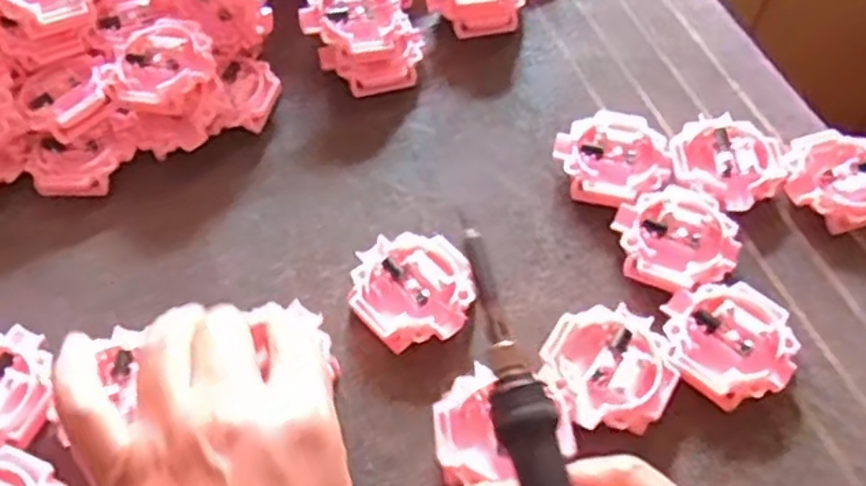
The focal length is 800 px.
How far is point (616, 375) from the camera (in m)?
0.327
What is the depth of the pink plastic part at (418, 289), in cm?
35.4
